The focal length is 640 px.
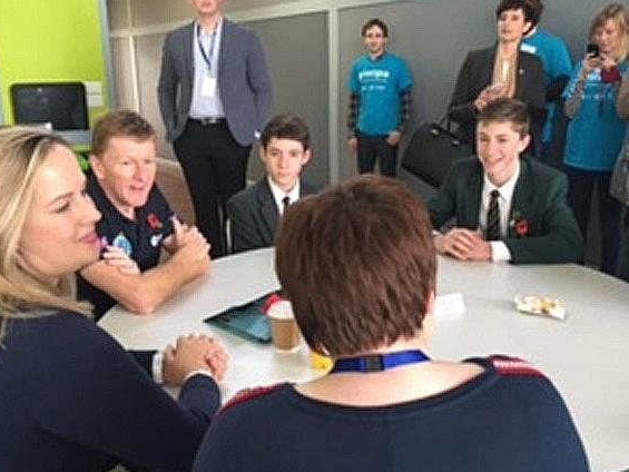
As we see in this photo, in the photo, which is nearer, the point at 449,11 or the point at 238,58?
the point at 238,58

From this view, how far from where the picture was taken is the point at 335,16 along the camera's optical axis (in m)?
5.28

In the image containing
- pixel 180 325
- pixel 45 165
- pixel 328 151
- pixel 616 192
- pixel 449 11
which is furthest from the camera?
pixel 328 151

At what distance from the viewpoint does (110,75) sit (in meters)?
3.40

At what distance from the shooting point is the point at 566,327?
149cm

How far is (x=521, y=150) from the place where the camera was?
2.27 meters

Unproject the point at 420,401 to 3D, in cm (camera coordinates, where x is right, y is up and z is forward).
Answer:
(11, -17, 66)

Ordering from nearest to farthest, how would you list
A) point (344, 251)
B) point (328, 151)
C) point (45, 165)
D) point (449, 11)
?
1. point (344, 251)
2. point (45, 165)
3. point (449, 11)
4. point (328, 151)

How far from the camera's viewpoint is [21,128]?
44.1 inches

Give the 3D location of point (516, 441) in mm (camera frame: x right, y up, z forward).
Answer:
(205, -209, 654)

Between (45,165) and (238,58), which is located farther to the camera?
(238,58)

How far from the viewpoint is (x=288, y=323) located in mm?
1361

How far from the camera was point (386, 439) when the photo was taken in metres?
0.63

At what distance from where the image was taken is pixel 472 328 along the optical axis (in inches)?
58.3

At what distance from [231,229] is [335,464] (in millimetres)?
1788

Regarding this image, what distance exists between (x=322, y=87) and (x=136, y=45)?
159 inches

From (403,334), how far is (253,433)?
0.20m

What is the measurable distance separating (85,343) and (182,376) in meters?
0.37

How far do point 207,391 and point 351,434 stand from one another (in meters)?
0.60

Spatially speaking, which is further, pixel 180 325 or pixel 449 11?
pixel 449 11

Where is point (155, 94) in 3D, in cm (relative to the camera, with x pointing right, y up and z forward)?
(-205, 183, 825)

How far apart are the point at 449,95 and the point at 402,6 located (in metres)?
0.79

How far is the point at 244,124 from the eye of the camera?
3.47 metres
